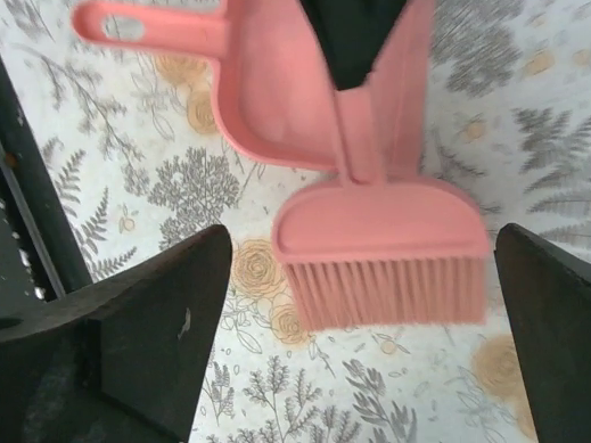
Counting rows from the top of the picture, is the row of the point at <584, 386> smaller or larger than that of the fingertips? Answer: Larger
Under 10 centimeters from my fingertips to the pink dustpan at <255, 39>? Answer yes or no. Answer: No
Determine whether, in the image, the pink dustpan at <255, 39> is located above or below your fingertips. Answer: Above
